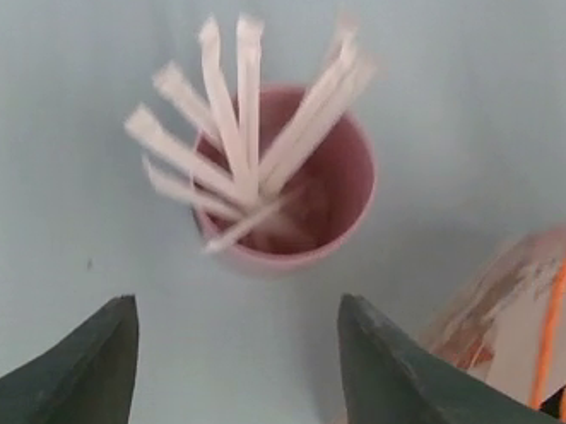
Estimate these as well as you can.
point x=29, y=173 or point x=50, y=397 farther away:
Point x=29, y=173.
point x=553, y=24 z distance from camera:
0.583 metres.
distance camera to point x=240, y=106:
0.377 metres.
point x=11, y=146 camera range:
0.514 metres.
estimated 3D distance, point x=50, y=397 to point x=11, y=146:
0.472 metres.
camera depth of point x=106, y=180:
0.519 metres.
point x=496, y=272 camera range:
0.471 metres.
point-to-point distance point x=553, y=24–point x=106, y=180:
0.397 metres.
